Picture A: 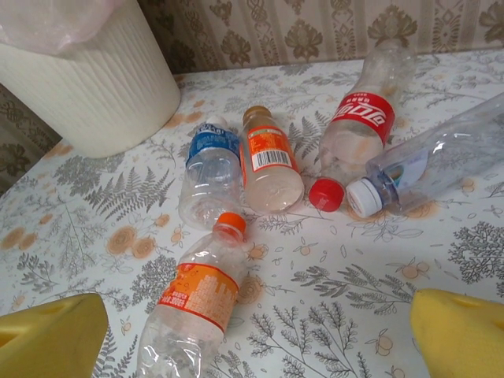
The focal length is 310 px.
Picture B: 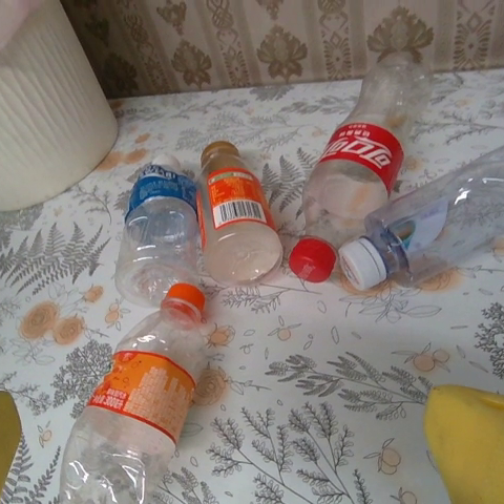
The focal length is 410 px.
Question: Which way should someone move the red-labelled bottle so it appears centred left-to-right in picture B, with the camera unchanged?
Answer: left

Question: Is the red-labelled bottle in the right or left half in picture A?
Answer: right

